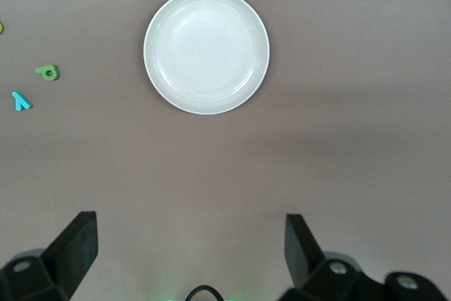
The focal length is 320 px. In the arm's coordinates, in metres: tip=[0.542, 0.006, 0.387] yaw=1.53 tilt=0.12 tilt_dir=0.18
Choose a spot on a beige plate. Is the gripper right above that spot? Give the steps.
Beige plate: pixel (206, 52)
Going straight down, the gripper lands at: (200, 87)
Offset right in the picture ≈ 0.012 m
Offset up in the picture ≈ 0.058 m
Picture right, in the arm's axes = (cos(yaw), sin(yaw)) = (cos(1.53), sin(1.53)) = (0.041, 0.999)
Picture up, in the arm's axes = (-sin(yaw), cos(yaw)) = (-0.999, 0.041)
Move = offset right × picture right + offset up × picture up = 0.012 × (0.041, 0.999) + 0.058 × (-0.999, 0.041) = (-0.057, 0.014) m
New position = tip + move = (0.542, 0.006) + (-0.057, 0.014) = (0.485, 0.020) m
Length of the move = √((-0.057)² + 0.014²) = 0.059 m
Lined up (within 0.02 m)? 0.059 ≥ 0.02, so no
